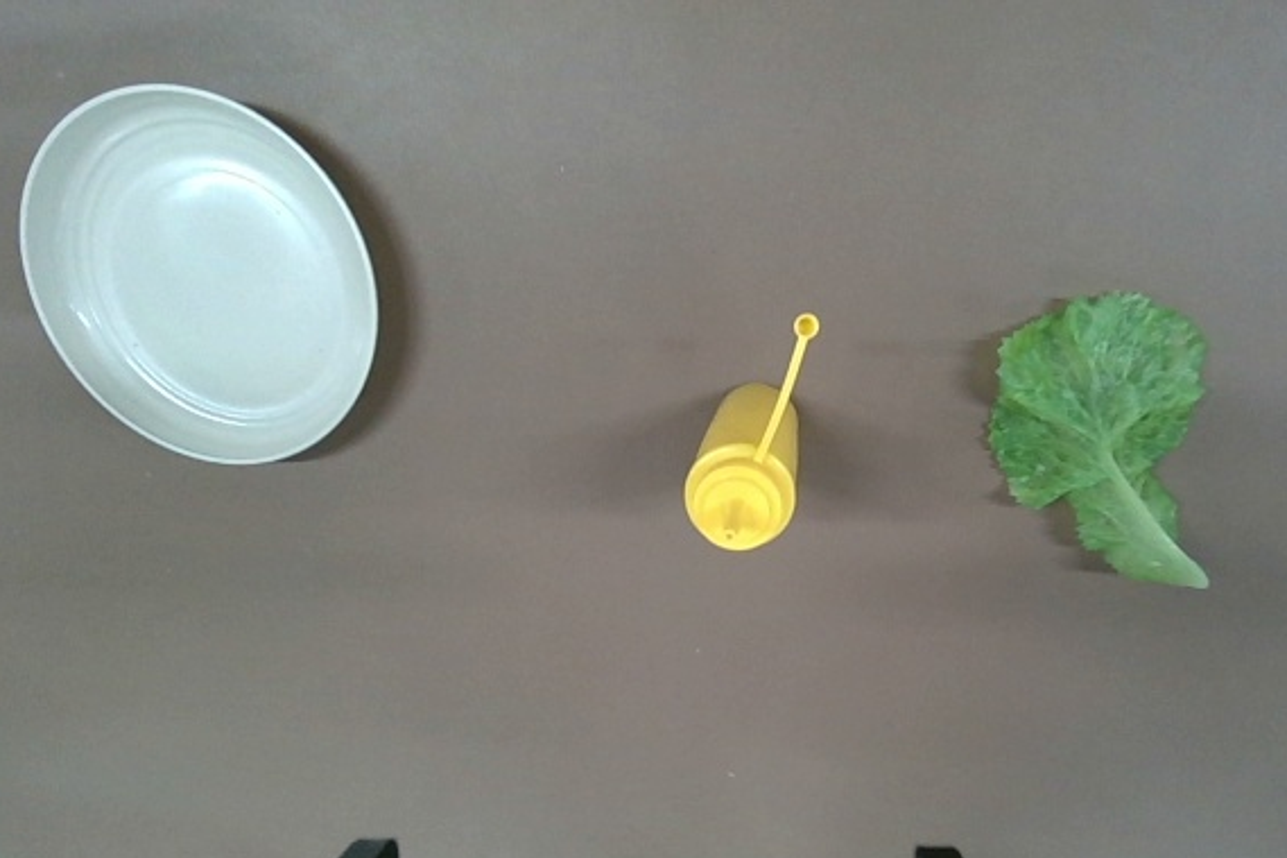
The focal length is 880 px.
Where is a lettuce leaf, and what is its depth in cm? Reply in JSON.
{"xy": [1102, 431], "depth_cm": 46.4}
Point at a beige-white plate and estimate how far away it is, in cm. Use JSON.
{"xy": [195, 272], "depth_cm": 49.0}
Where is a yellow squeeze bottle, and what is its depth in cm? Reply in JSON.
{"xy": [738, 483], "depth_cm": 35.9}
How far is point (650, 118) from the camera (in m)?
0.447
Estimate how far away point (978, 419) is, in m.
0.492
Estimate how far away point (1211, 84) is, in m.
0.423
